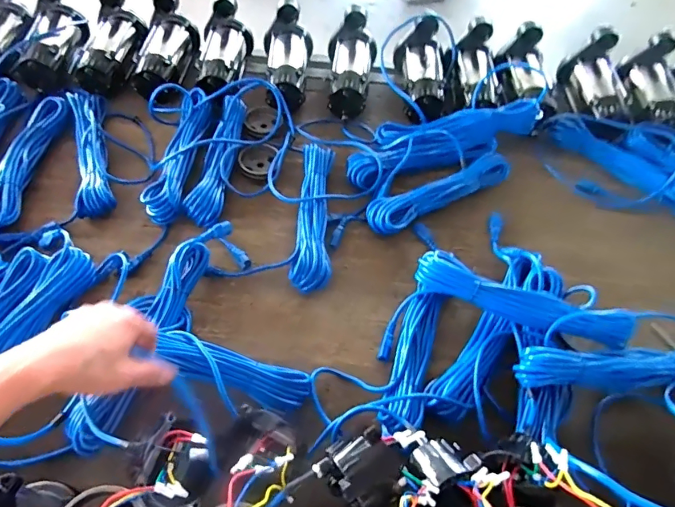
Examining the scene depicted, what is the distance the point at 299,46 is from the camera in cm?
113.4

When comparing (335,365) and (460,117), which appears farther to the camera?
(460,117)

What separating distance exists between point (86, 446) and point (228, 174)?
54.5cm

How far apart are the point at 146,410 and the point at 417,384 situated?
0.401 metres

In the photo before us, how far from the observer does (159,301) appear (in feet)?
2.362

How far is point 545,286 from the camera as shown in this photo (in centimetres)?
79.2

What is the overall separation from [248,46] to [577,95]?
0.870 metres

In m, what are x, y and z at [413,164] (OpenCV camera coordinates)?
(0.169, -0.200, 1.043)

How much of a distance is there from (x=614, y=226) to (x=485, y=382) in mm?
537

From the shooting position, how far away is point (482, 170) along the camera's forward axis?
3.277 ft

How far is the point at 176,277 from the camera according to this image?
734mm

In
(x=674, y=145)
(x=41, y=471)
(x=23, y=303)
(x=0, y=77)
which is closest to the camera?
(x=41, y=471)

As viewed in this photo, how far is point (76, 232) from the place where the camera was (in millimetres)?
828

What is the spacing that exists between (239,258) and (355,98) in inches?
19.40

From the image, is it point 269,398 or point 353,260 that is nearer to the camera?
point 269,398

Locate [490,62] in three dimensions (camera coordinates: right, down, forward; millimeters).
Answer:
(370, -464, 1144)

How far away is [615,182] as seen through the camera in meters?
1.040

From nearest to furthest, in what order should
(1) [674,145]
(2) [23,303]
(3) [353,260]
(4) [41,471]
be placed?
(4) [41,471] < (2) [23,303] < (3) [353,260] < (1) [674,145]

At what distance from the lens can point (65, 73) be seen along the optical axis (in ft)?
3.595

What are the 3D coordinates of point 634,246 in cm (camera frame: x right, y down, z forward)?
(62.2, -1.5, 100.0)

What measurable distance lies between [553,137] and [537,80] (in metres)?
0.153

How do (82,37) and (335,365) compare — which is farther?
(82,37)

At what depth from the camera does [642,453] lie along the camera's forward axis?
0.946m
